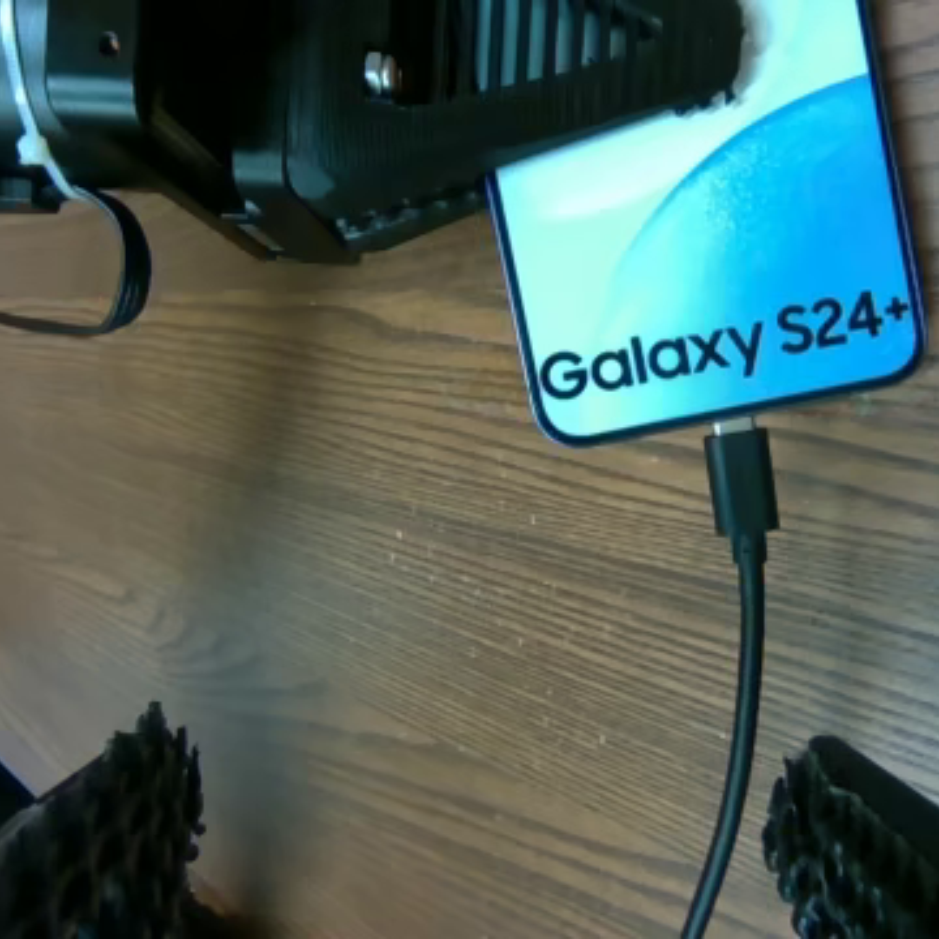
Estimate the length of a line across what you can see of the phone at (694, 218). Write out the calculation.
Real span ≈ 7.4 cm
Opposite edges: (504, 255), (899, 180)
Span in the image = √((899 - 504)² + (255 - 180)²) = 402 px
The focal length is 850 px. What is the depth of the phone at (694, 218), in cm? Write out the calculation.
Distance = focal length × real span / span in the image = 850 × 7.4 / 402 = 15.6 cm
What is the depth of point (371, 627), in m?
0.326
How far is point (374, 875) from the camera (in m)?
0.368
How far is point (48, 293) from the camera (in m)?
0.460
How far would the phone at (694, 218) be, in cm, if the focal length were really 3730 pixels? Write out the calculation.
Distance = focal length × real span / span in the image = 3730 × 7.4 / 402 = 68.7 cm
